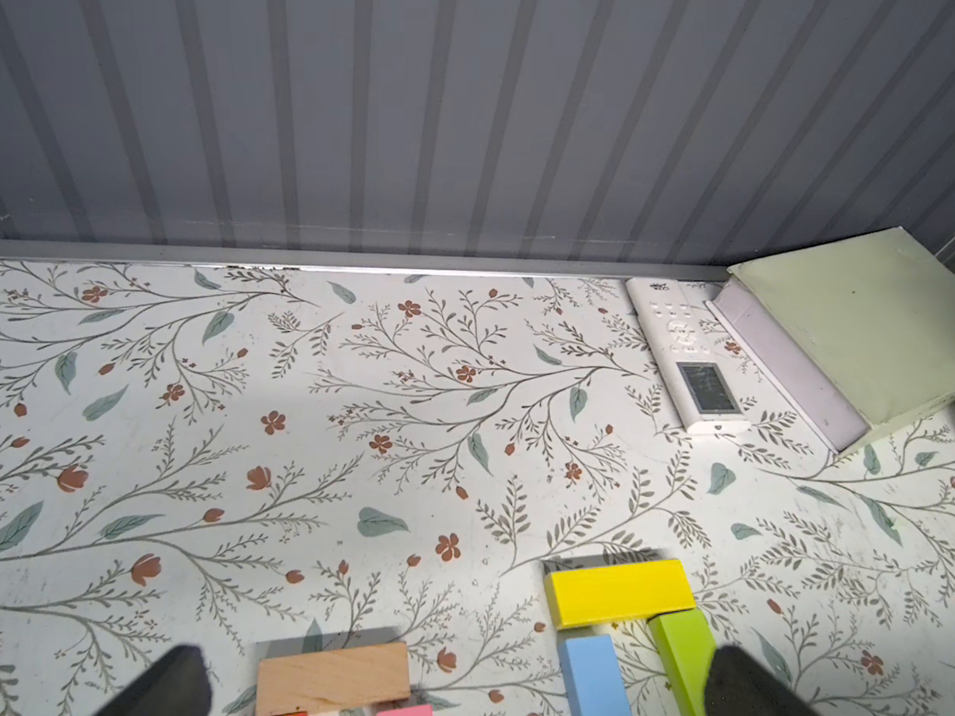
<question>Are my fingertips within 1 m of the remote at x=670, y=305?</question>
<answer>Yes</answer>
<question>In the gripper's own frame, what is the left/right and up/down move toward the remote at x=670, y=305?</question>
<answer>0.198 m to the right, 0.078 m down</answer>
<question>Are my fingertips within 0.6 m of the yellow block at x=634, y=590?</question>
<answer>Yes</answer>
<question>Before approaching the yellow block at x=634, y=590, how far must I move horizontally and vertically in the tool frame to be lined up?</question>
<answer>0.110 m to the right, 0.168 m down</answer>
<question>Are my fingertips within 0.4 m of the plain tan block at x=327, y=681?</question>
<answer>Yes</answer>
